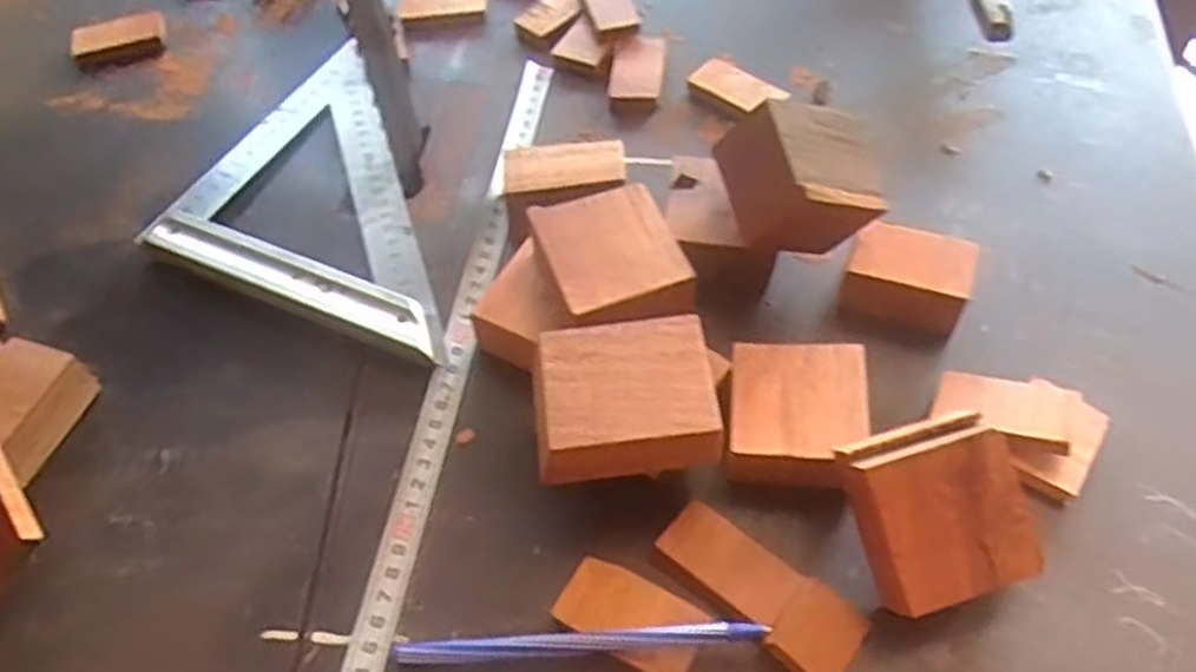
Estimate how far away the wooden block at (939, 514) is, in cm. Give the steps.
Endpoints: (911, 423), (970, 600)
Actual span ≈ 6.9 cm
Span in pixels = sqrt((970 - 911)^2 + (600 - 423)^2) = 187 px
Focal length ≈ 920 px
Depth = focal length * actual span / span in pixels = 920 * 6.9 / 187 = 33.9 cm
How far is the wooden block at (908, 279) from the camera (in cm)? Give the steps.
Endpoints: (845, 263), (972, 293)
Actual span ≈ 6.0 cm
Span in pixels = sqrt((972 - 845)^2 + (293 - 263)^2) = 130 px
Depth = focal length * actual span / span in pixels = 920 * 6.0 / 130 = 42.5 cm
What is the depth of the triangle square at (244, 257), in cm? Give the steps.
Endpoints: (239, 141), (440, 359)
Actual span ≈ 15.5 cm
Span in pixels = sqrt((440 - 239)^2 + (359 - 141)^2) = 297 px
Depth = focal length * actual span / span in pixels = 920 * 15.5 / 297 = 48.0 cm
